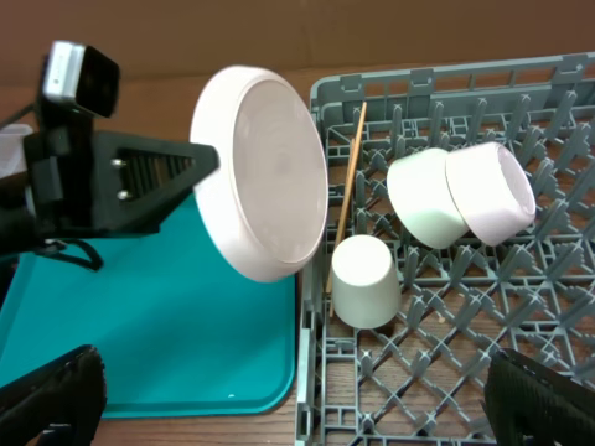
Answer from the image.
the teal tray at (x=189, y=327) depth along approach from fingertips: 33 centimetres
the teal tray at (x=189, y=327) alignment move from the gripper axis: Left by 14 centimetres / down by 26 centimetres
